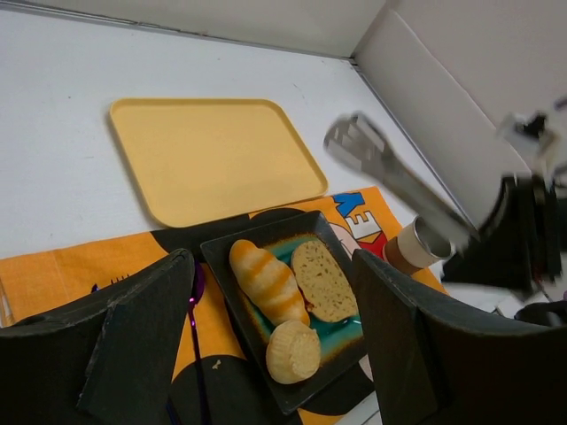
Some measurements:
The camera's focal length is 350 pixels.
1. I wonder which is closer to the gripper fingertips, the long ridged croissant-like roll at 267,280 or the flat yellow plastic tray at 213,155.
long ridged croissant-like roll
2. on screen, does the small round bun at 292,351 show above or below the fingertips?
below
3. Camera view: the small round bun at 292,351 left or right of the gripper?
right
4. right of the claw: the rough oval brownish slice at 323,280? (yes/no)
yes
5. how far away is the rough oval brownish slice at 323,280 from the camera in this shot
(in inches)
17.6
